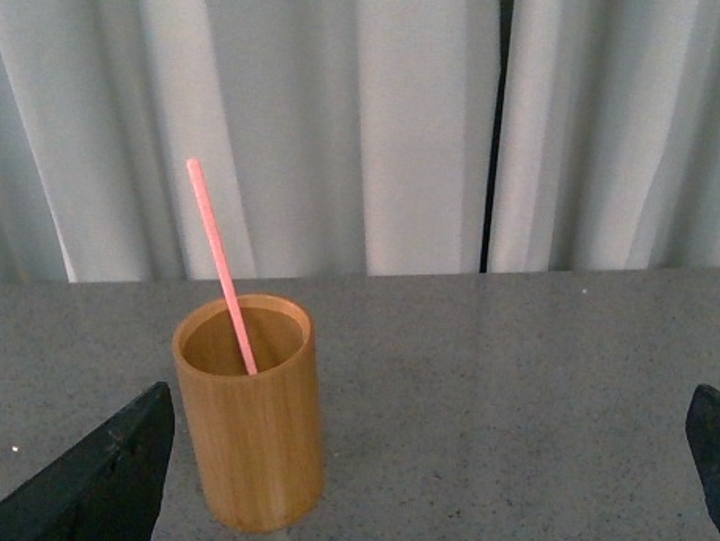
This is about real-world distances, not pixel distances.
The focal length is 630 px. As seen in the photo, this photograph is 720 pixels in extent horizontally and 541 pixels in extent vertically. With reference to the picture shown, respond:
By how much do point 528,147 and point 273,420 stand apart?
0.380 metres

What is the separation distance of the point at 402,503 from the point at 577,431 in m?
0.149

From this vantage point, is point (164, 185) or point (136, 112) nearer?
point (136, 112)

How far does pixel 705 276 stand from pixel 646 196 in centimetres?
11.4

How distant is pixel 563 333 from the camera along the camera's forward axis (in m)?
0.575

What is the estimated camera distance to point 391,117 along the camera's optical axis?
0.578 metres

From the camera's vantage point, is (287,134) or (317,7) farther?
(287,134)

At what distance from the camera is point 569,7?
52.4cm

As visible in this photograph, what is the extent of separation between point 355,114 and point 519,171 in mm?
170

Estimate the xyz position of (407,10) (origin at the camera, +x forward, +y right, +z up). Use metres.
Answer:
(0.523, 0.040, 0.219)

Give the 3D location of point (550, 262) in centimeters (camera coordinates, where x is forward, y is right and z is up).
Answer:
(70.3, 21.5, 0.9)

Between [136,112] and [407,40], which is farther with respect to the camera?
[136,112]

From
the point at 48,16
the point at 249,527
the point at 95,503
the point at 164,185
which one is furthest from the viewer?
the point at 164,185

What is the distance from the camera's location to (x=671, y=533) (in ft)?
1.296

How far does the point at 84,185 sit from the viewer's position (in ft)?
1.984

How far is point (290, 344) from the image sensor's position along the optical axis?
0.402 meters

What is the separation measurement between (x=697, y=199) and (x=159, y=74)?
57.6cm

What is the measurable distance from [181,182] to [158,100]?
8.2cm

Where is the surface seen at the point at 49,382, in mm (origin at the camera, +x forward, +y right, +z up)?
(531, -262, -94)

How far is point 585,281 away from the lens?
0.650 metres

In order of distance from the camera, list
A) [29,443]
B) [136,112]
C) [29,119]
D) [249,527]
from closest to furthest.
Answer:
[249,527]
[29,443]
[29,119]
[136,112]

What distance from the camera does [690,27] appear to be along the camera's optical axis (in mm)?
524

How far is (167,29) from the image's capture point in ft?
1.740
